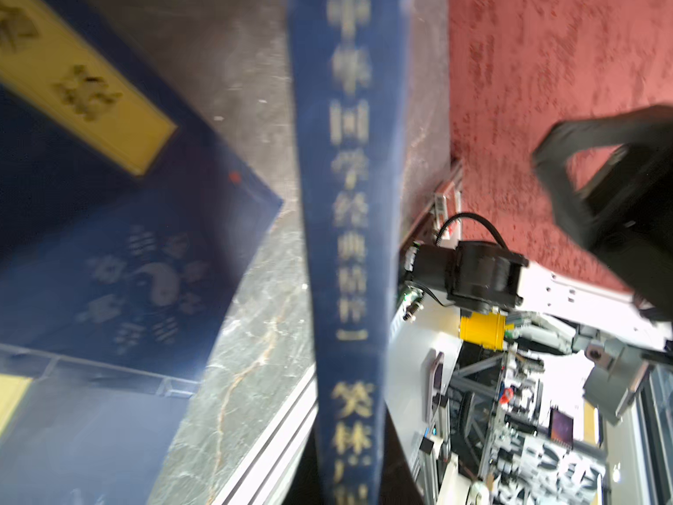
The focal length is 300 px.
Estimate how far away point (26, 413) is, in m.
0.115
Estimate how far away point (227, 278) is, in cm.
17.8
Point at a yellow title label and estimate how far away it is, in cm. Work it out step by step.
Pixel: (16, 50)
Opposite edges: (26, 99), (74, 32)
Span in pixels = √((74 − 26)² + (99 − 32)²) = 82 px
True span ≈ 3.0 cm
Depth = focal length × true span ÷ span in pixels = 300 × 3.0 ÷ 82 = 11.0 cm
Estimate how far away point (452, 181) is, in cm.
62.2
